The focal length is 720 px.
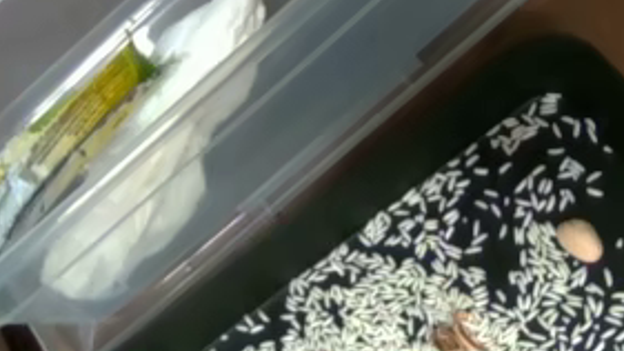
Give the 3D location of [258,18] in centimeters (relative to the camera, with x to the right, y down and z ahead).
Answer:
(-2.3, -7.1, 33.1)

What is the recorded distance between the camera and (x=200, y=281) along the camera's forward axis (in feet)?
1.06

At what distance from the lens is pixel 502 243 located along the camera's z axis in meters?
0.28

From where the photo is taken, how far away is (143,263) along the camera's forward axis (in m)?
0.32

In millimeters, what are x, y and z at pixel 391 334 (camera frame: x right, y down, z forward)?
(33, 65, 292)

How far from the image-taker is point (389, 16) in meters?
0.27

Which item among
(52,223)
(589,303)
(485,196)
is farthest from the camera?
(485,196)

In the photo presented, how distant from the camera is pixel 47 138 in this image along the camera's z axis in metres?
0.29

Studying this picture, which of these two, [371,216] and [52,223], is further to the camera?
[371,216]

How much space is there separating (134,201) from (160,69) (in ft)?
0.25

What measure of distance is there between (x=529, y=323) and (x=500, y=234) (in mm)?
37

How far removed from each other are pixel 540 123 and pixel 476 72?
35 millimetres

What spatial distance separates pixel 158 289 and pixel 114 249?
0.04 m

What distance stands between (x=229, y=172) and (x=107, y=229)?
0.05 m

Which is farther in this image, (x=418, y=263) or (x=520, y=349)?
(x=418, y=263)

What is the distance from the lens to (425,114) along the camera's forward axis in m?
0.31

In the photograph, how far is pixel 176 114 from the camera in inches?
9.24

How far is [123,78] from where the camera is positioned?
1.011ft

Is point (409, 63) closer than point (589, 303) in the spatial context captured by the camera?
No

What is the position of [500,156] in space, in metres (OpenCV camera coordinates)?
(0.079, -0.008, 0.294)

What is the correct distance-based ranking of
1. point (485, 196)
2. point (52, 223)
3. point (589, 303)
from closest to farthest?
point (52, 223)
point (589, 303)
point (485, 196)

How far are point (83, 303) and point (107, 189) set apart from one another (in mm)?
91

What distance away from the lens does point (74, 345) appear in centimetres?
33.8
